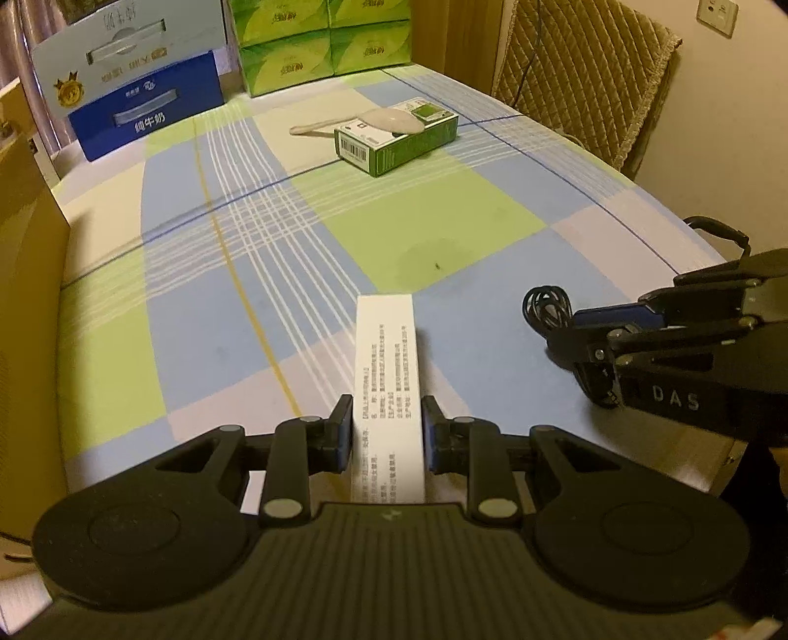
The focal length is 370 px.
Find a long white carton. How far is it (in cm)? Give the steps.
Position in the image: (387, 364)
Endpoints: (353, 399), (420, 398)
Size in pixels = sqrt((420 - 353)**2 + (399 - 398)**2) = 67 px
Actual size ~ 2.5 cm
Distance from the camera = focal length * actual size / size in pixels = 370 * 2.5 / 67 = 13.8 cm
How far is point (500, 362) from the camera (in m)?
0.193
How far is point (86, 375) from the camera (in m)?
0.180
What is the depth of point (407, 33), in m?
0.450
